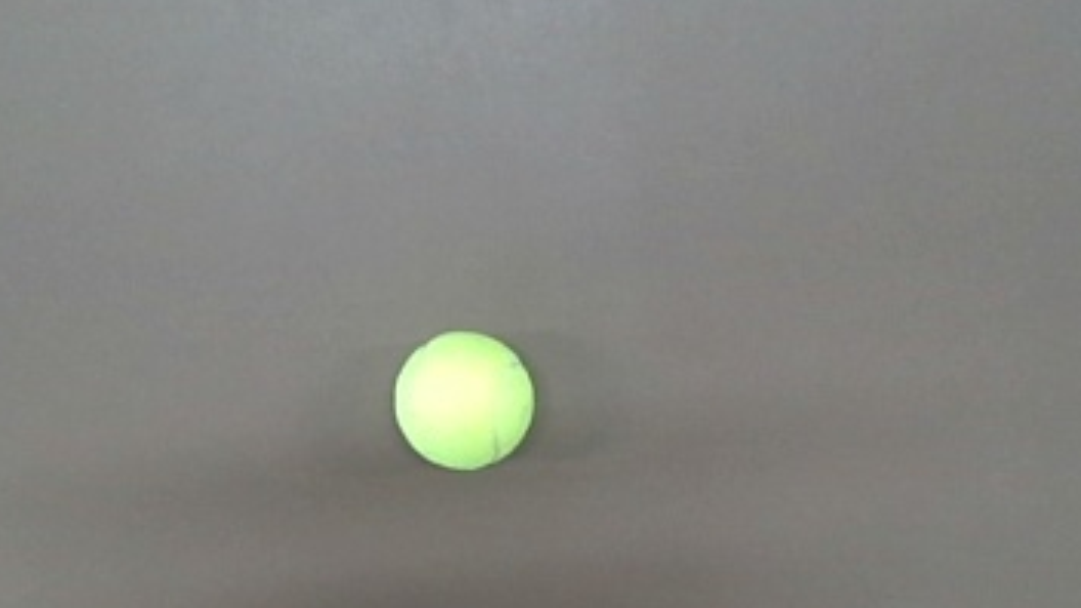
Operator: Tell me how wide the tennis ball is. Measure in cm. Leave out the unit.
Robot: 6.3
